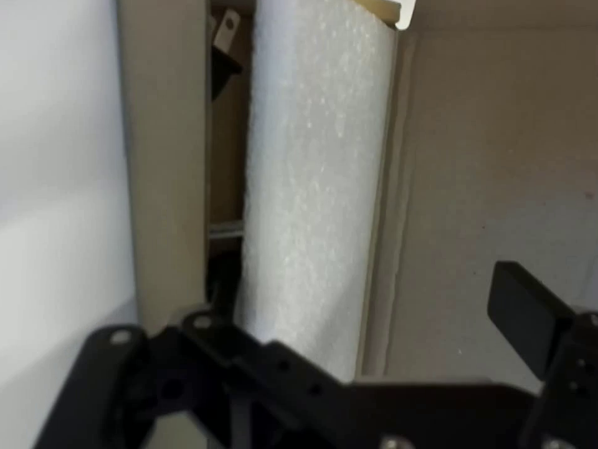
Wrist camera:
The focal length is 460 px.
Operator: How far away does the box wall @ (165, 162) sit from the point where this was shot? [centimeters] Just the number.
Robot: 14.9
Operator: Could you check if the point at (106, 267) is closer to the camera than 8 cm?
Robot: no
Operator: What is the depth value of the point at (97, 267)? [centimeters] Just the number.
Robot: 16.0
